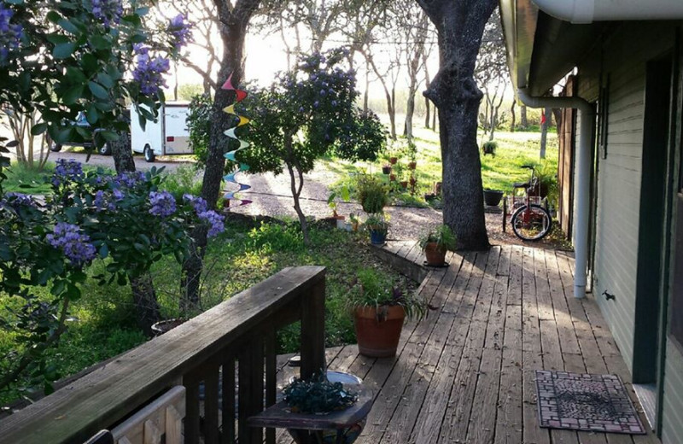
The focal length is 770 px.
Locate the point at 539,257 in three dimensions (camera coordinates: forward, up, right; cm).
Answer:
(943, -43, 243)

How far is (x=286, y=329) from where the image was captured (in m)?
6.18

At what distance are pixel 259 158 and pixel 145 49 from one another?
9.93m

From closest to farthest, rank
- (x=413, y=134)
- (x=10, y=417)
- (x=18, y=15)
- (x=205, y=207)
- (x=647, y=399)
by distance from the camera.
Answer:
(x=10, y=417)
(x=18, y=15)
(x=205, y=207)
(x=647, y=399)
(x=413, y=134)

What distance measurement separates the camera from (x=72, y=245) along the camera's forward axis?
2162 mm

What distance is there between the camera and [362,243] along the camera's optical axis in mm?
10945

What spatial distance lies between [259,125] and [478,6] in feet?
11.9

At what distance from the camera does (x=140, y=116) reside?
216 cm

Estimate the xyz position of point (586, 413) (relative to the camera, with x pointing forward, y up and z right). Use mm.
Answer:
(4270, -1065, 1364)

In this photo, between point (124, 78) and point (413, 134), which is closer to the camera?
point (124, 78)

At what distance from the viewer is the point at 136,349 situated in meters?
2.19

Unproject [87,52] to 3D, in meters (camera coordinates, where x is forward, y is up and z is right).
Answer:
(1.79, 0.40, -0.59)

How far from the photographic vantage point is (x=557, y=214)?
13.4 m

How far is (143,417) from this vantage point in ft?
6.16

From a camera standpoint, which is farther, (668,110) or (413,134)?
(413,134)

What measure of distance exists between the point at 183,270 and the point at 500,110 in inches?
2276

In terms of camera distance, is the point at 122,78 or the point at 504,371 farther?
the point at 504,371

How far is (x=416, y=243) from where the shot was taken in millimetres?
10359

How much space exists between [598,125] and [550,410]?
3.95m

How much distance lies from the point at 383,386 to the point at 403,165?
15980mm

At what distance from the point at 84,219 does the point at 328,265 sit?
7692 millimetres

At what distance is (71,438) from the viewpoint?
153 centimetres

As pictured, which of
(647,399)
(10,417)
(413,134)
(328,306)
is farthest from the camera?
(413,134)
